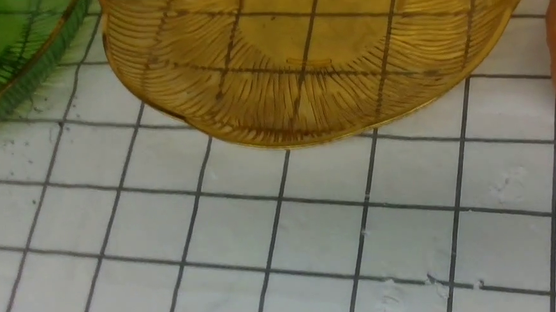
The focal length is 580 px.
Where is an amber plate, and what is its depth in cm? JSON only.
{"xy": [284, 71], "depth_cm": 34.5}
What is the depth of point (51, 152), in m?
0.354
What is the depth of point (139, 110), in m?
0.354
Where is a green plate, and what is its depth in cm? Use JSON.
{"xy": [23, 27], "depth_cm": 38.7}
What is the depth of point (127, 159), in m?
0.344
